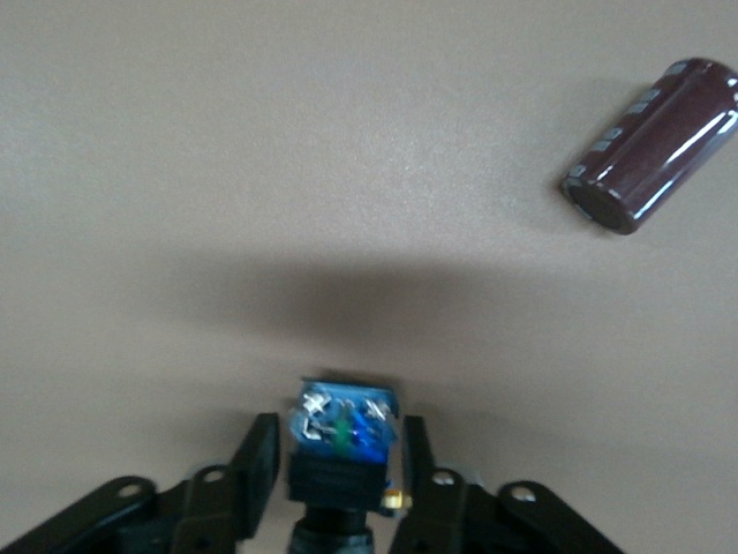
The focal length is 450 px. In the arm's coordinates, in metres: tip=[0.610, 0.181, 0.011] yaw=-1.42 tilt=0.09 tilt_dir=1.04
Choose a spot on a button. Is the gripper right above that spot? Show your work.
Button: pixel (341, 438)
Where the gripper would land: (342, 441)
Offset right in the image ≈ 0.001 m
Offset up in the image ≈ 0.004 m
Image right, in the arm's axes = (cos(yaw), sin(yaw)) = (cos(-1.42), sin(-1.42)) = (0.150, -0.989)
Image up, in the arm's axes = (-sin(yaw), cos(yaw)) = (0.989, 0.150)
Move = offset right * image right + offset up * image up = 0.001 * (0.150, -0.989) + 0.004 * (0.989, 0.150) = (0.004, 0.000) m
Goal = tip + move = (0.610, 0.181) + (0.004, 0.000) = (0.614, 0.181) m
Distance to move = sqrt(0.004^2 + 0.000^2) = 0.004 m
Lined up (within 0.02 m)? 0.004 < 0.02, so yes
